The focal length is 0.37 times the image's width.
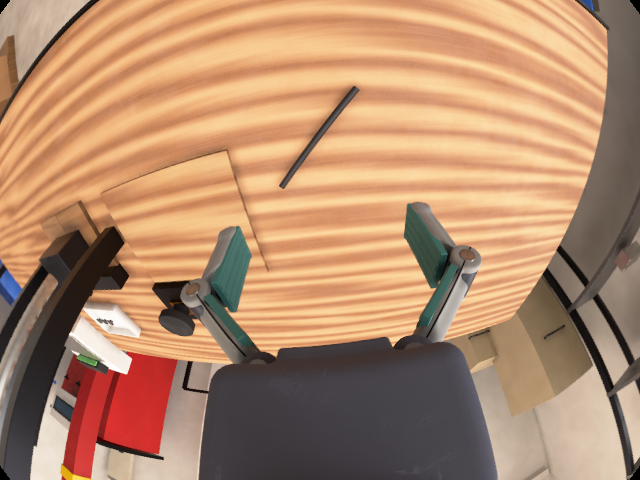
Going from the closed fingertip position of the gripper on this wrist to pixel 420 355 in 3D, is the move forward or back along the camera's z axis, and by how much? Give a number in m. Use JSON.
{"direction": "back", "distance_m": 0.087}

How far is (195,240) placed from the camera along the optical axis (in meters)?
0.396

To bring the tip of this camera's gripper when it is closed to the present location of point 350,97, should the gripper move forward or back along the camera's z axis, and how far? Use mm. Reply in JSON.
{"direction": "forward", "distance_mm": 127}

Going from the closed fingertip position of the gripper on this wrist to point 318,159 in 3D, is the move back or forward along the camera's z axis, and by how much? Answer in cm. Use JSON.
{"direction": "forward", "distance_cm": 19.1}

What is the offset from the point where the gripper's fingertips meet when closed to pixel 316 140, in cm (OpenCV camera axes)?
(-0.8, -12.9, 16.4)

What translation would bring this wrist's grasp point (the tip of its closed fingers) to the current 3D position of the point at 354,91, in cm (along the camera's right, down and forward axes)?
(4.1, -18.4, 12.2)

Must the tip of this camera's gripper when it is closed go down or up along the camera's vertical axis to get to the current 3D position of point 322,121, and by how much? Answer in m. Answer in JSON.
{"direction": "up", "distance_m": 0.155}

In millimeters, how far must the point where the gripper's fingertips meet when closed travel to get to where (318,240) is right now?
286

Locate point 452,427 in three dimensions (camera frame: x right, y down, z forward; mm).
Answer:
(28, 40, 34)

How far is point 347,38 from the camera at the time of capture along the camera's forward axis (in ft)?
0.720

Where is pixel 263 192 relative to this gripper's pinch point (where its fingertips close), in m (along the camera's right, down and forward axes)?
(-0.091, -0.068, 0.220)

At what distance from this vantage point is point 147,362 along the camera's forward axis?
68.38 inches

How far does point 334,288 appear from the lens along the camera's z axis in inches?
20.04

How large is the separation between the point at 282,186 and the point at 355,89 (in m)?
0.173

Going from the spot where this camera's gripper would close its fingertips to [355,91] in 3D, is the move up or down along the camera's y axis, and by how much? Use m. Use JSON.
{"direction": "up", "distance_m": 0.184}

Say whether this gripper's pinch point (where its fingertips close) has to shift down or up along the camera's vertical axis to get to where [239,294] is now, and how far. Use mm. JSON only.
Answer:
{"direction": "down", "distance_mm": 34}

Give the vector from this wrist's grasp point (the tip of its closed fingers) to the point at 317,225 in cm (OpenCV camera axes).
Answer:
(-0.7, -1.9, 26.5)

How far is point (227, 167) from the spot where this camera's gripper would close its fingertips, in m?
0.247
